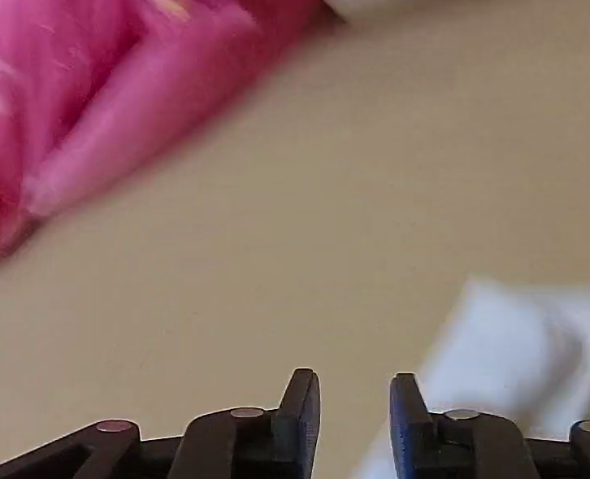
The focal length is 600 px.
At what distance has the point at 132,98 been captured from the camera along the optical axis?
1.764ft

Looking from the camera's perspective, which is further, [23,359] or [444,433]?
[23,359]

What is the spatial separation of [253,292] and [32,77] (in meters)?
0.445

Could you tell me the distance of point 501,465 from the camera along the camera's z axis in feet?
0.254

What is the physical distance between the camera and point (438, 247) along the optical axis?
25.0 cm

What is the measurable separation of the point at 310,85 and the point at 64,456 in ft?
1.338

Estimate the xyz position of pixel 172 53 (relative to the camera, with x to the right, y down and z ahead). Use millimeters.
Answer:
(-110, -164, 515)

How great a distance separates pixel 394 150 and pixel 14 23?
1.719 feet

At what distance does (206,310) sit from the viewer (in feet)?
1.147

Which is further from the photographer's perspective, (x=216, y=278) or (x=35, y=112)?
(x=35, y=112)

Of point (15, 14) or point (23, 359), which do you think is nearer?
point (23, 359)

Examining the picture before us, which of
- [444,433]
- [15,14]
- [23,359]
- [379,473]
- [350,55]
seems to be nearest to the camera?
[444,433]

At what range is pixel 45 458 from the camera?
0.082 m

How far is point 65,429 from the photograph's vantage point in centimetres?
37.6

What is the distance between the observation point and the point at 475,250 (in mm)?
235

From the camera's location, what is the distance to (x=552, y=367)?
0.549 ft

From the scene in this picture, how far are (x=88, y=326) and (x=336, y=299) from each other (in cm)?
25.9

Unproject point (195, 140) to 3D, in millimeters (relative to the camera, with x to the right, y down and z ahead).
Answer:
(-92, -91, 552)

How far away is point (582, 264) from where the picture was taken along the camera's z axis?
0.635ft

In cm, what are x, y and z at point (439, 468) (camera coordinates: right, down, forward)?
(2.2, 3.7, 9.0)

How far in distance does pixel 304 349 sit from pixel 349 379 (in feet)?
0.117

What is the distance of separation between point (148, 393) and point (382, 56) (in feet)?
0.887

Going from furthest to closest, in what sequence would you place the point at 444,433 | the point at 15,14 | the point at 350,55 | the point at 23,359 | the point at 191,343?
the point at 15,14 > the point at 23,359 > the point at 350,55 > the point at 191,343 > the point at 444,433
